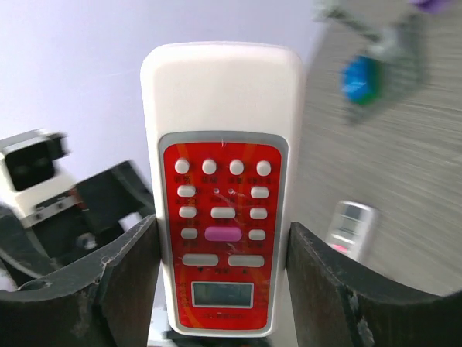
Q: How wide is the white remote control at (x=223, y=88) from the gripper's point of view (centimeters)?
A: Somewhere near 5.1 cm.
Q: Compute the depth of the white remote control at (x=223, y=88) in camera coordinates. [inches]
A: About 4.2 in from the camera.
